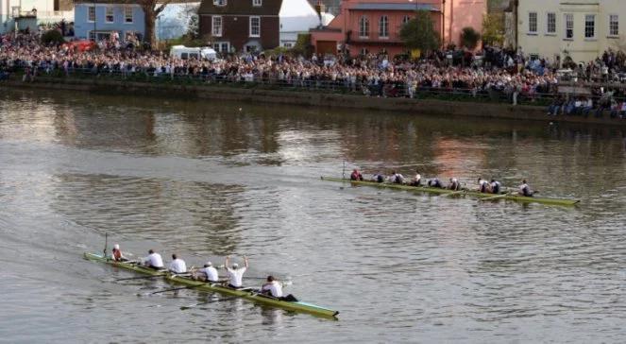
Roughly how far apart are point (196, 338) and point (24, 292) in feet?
23.7

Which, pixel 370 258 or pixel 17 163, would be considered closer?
pixel 370 258

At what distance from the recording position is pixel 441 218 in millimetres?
57094

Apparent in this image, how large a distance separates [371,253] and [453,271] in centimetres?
356

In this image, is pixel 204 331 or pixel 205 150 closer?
pixel 204 331

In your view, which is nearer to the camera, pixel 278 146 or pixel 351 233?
pixel 351 233

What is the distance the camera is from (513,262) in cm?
4972

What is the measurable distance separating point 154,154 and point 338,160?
9192 millimetres

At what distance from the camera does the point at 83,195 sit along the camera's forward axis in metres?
61.9

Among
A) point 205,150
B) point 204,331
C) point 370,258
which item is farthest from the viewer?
point 205,150

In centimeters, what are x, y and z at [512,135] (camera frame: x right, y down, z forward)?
(1015, -185, 7750)

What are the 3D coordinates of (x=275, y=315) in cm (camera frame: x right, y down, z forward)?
(-107, 407, 4328)

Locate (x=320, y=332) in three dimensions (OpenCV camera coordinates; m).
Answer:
(0.21, 4.38, 41.66)

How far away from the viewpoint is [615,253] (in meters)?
50.8

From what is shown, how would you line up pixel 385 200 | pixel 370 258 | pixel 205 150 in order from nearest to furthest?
1. pixel 370 258
2. pixel 385 200
3. pixel 205 150

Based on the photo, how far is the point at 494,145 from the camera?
74812 millimetres

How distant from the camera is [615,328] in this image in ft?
138

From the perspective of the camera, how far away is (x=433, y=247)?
2047 inches

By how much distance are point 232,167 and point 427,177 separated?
29.8ft

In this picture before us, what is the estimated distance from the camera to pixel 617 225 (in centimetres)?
5534

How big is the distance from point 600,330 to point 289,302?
8786 mm

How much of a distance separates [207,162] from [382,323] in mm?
29334

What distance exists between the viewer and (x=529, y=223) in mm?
56062
